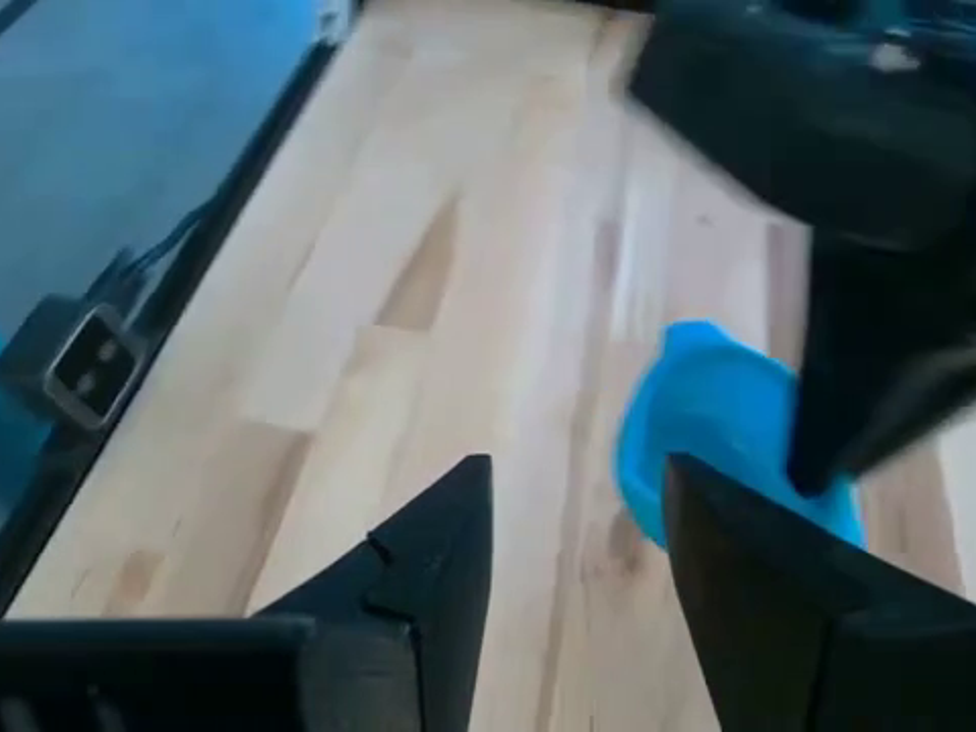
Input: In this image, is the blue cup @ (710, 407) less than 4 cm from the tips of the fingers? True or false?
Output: False.
